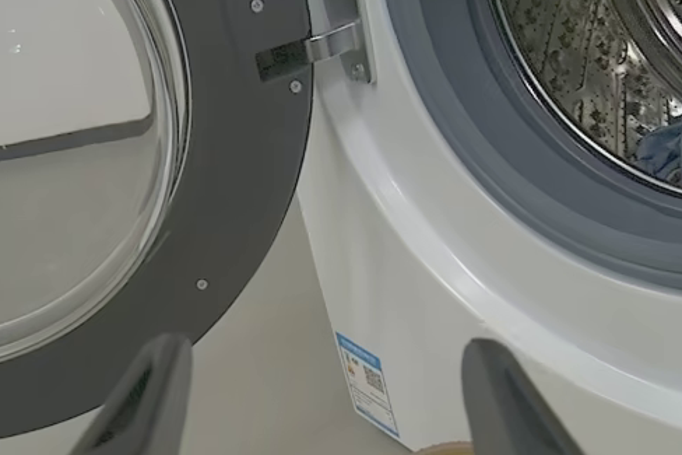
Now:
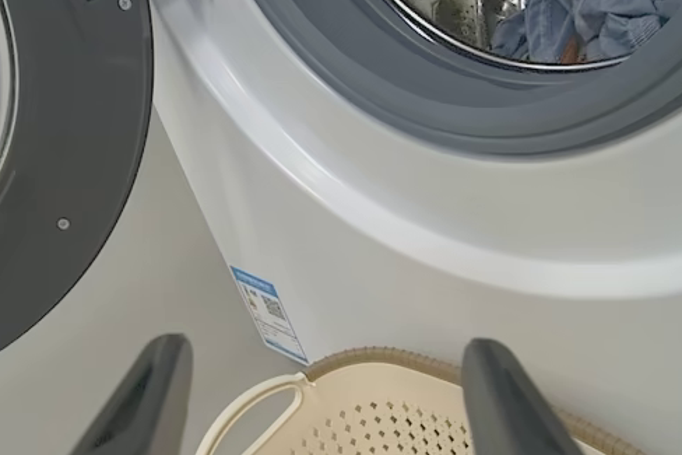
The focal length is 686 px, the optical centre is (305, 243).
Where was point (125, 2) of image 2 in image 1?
[295, 85]
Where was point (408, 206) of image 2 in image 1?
[546, 313]
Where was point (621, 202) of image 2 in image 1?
out of view
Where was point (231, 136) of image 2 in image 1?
[365, 214]
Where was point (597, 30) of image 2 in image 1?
out of view
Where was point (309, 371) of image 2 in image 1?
out of view
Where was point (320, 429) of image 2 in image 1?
out of view
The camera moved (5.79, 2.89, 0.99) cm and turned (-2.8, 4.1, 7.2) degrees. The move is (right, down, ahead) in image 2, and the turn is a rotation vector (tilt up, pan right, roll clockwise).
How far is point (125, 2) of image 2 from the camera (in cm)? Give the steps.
In image 1: (295, 85)
Lens distortion: small
With the camera's turn undone = (295, 85) rotated by (2.8, -4.1, -7.2) degrees = (223, 54)
Shift in x = 223 − 125 = 98 px
Pixels from centre = 223 − 305 = -82 px
Depth = (focal length × move right − pixels from centre × move ahead) ÷ shift = (686 × 5.79 − (-82) × 0.99) ÷ 98 = (3971.94 − (-81.18)) ÷ 98 = 4053.12 ÷ 98 = 41.4 cm
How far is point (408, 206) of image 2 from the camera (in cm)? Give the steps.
In image 1: (546, 313)
Lens distortion: small
With the camera's turn undone = (546, 313) rotated by (2.8, -4.1, -7.2) degrees = (496, 251)
Shift in x = 496 − 408 = 88 px
Pixels from centre = 496 − 305 = 191 px
Depth = (focal length × move right − pixels from centre × move ahead) ÷ shift = (686 × 5.79 − 191 × 0.99) ÷ 88 = (3971.94 − 189.09) ÷ 88 = 3782.85 ÷ 88 = 43.0 cm
